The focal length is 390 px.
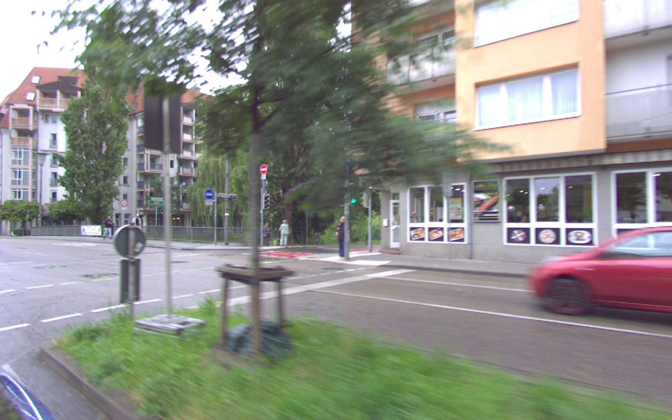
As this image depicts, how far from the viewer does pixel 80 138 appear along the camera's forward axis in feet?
158

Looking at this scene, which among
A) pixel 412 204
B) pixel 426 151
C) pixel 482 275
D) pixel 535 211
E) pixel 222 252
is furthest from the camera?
pixel 222 252

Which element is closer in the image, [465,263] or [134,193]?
[465,263]

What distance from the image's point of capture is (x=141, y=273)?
40.0ft

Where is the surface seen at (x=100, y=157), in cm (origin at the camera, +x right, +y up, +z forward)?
(-2923, 640, 4950)

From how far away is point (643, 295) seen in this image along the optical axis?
5580 millimetres

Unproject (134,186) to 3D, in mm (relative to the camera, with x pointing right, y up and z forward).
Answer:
(-31399, 3600, 62075)

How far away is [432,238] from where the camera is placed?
623 inches

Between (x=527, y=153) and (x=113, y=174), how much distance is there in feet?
177

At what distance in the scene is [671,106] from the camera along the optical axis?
10704mm

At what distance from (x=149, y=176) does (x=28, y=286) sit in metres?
57.5

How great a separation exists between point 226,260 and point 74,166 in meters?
39.4

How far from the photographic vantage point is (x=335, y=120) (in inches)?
120

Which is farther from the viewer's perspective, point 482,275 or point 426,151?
point 482,275

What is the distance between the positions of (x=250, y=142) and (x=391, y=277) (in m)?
8.59

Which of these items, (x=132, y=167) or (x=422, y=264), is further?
(x=132, y=167)

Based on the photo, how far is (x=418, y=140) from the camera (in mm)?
2501

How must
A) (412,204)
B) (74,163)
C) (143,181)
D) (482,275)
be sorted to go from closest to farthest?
1. (482,275)
2. (412,204)
3. (74,163)
4. (143,181)

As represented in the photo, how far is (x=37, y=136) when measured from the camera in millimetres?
57657

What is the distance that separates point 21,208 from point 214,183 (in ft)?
79.9

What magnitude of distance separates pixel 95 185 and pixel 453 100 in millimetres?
55406

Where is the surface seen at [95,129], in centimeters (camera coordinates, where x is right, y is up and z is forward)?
(-2825, 921, 4671)

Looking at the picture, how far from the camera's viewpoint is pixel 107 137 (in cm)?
4814
